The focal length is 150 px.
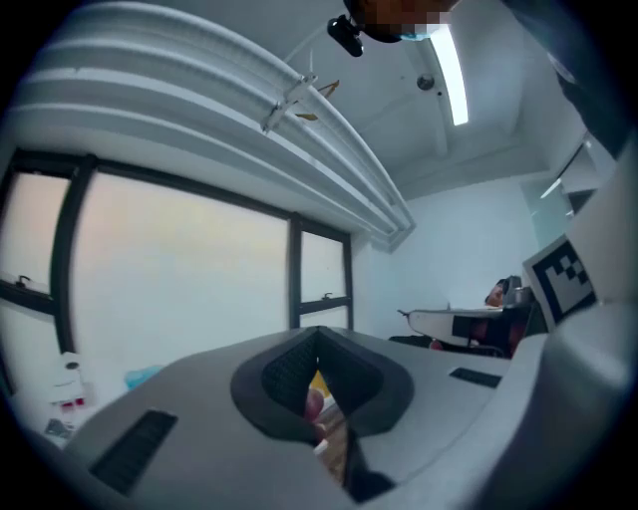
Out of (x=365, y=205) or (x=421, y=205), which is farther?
(x=421, y=205)

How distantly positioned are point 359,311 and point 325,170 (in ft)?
5.268

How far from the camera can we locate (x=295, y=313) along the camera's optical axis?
1.224 metres

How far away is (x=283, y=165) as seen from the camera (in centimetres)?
100.4

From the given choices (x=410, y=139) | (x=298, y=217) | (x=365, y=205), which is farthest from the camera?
(x=410, y=139)

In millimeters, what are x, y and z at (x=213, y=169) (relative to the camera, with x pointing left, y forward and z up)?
(612, 713, 501)

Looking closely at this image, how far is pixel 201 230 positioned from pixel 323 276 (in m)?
1.203

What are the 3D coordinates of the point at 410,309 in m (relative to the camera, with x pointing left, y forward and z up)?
(-1.481, 2.099, -0.881)

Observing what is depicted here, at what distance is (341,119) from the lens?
2.149 feet

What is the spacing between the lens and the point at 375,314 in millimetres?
1732

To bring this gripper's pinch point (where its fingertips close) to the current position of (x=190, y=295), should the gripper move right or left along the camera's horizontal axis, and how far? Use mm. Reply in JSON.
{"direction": "left", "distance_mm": 793}

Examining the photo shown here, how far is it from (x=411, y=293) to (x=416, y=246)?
764mm

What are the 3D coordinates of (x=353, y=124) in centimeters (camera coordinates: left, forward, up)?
(-50.4, 168.6, 183.8)

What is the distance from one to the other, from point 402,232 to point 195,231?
2.767 m

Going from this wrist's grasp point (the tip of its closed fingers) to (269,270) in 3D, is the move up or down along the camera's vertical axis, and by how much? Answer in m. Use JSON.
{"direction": "down", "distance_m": 0.078}

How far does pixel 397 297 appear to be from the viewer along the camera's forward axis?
228.7 cm

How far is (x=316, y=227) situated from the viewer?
1.556 m

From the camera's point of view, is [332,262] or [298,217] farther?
[332,262]

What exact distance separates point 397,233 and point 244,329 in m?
2.612

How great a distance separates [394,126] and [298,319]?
2.797 meters

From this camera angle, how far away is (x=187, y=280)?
751 mm

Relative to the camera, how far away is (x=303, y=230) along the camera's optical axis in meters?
1.461

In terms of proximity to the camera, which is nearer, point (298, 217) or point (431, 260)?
point (298, 217)

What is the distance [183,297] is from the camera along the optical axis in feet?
2.355

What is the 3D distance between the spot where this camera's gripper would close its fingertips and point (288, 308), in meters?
1.231

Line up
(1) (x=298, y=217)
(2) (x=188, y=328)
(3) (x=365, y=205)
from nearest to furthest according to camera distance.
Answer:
1. (2) (x=188, y=328)
2. (1) (x=298, y=217)
3. (3) (x=365, y=205)

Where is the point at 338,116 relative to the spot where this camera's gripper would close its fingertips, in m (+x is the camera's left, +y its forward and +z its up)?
(-0.105, 0.525, 0.802)
